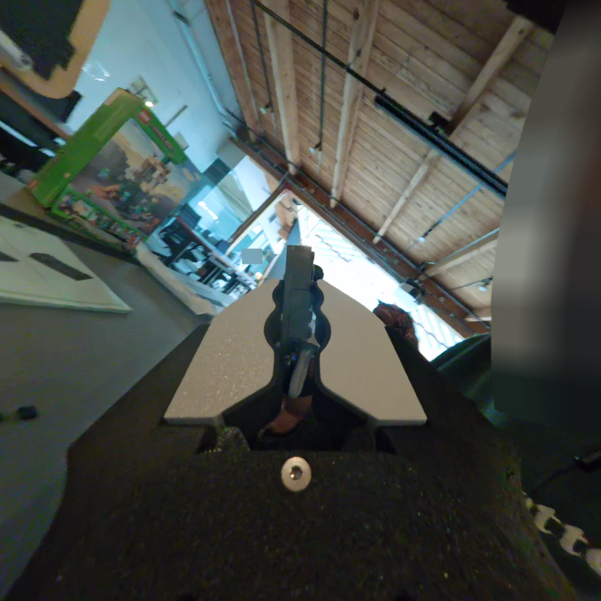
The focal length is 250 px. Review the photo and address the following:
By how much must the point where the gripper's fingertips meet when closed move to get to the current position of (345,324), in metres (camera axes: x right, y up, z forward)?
(0.018, -0.018, -0.049)

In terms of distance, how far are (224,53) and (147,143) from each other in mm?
5144

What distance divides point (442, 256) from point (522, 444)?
4975mm

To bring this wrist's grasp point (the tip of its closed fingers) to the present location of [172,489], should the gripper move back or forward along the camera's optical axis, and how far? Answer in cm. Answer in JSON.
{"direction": "back", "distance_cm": 9.7}

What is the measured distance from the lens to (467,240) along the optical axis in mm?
3746

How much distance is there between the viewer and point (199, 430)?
0.060 metres

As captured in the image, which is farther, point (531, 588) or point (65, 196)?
point (65, 196)

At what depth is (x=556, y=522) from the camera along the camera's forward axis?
133 mm

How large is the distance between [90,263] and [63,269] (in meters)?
0.091

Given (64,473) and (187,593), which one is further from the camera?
(64,473)

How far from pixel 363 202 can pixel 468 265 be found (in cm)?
213.6

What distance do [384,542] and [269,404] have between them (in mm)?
39

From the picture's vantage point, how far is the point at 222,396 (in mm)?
68

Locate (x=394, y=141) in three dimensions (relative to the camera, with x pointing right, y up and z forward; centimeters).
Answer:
(121.9, 206.6, 326.7)

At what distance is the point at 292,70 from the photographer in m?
3.540

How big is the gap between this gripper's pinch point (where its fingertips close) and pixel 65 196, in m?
0.551

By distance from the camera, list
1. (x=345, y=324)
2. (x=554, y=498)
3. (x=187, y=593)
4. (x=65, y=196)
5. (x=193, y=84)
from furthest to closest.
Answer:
1. (x=193, y=84)
2. (x=65, y=196)
3. (x=554, y=498)
4. (x=345, y=324)
5. (x=187, y=593)

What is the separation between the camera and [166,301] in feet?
1.780

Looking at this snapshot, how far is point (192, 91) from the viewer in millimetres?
4553

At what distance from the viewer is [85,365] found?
0.776 feet

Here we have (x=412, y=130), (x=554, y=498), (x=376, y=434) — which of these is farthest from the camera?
(x=412, y=130)

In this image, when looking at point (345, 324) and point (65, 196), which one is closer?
point (345, 324)

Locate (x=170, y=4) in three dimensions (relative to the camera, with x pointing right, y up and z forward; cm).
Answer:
(-182.0, 412.7, 352.0)

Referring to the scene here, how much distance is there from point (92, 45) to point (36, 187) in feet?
0.843

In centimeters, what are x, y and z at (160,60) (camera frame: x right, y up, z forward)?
(-217.0, 371.4, 389.8)

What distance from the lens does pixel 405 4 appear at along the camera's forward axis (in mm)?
2082

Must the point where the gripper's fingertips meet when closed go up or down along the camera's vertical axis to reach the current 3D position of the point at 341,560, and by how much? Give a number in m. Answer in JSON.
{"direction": "down", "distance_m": 0.050}
